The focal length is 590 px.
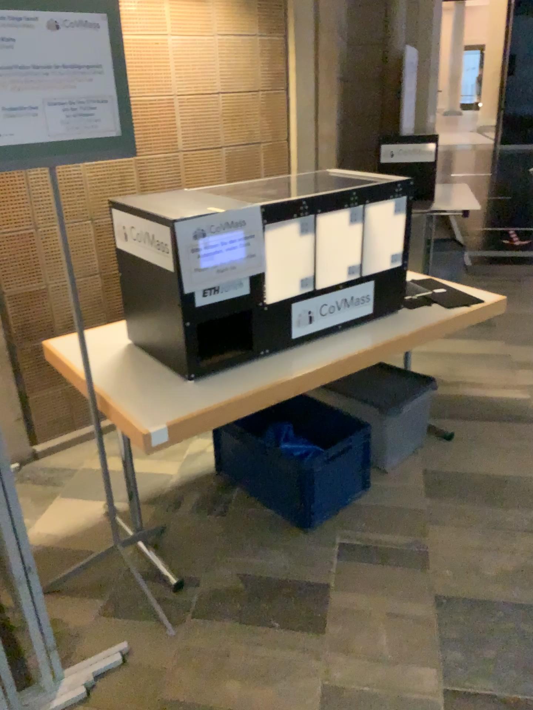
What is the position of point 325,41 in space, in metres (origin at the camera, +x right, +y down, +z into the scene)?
(0.33, -1.67, 3.25)

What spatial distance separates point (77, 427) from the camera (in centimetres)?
295

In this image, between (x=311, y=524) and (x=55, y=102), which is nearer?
(x=55, y=102)

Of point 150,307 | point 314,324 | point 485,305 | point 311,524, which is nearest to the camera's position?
point 150,307

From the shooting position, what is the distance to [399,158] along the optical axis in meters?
4.77

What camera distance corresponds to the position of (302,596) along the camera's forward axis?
2002 mm

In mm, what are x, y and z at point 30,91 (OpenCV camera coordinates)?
(-575, -626, 1456)

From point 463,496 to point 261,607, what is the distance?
98cm

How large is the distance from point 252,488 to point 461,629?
0.97 metres

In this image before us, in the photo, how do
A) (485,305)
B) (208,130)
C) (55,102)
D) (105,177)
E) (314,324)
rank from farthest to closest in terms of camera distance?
(208,130) > (105,177) > (485,305) > (314,324) > (55,102)

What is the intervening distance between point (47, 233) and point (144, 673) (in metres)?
1.74

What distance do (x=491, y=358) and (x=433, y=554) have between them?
1810 millimetres

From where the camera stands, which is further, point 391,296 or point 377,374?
point 377,374

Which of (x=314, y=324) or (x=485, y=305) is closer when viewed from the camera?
(x=314, y=324)

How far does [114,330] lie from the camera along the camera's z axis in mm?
2420

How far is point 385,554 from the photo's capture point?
2164 millimetres

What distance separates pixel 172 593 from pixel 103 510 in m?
0.55

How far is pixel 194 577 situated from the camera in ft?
6.90

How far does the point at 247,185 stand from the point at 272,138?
1.17 meters

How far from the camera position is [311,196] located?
78.2 inches

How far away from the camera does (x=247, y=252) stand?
184cm

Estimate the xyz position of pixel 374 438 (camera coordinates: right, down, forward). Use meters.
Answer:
(0.46, 0.39, 2.52)

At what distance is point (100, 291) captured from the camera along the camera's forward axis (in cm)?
271
